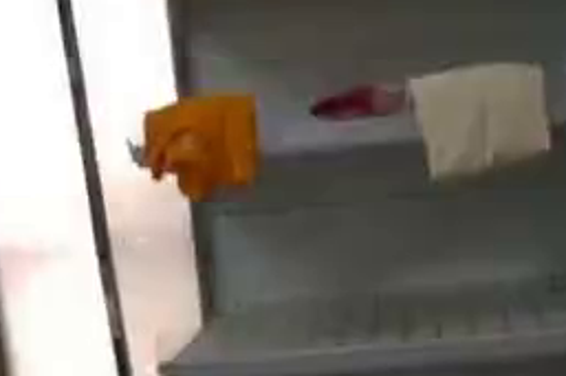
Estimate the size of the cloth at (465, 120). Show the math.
True size ≈ 19.2 cm
Edges: (422, 131), (544, 102)
Size in pixels = √((544 − 422)² + (131 − 102)²) = 125 px
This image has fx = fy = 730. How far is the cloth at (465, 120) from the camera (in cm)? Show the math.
Distance from the camera = focal length × true size ÷ size in pixels = 730 × 19.2 ÷ 125 = 112.1 cm
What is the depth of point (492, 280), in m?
1.547
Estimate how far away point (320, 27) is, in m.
1.516
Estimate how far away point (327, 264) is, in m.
1.574
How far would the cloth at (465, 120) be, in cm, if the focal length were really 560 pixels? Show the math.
Distance from the camera = focal length × true size ÷ size in pixels = 560 × 19.2 ÷ 125 = 86.0 cm
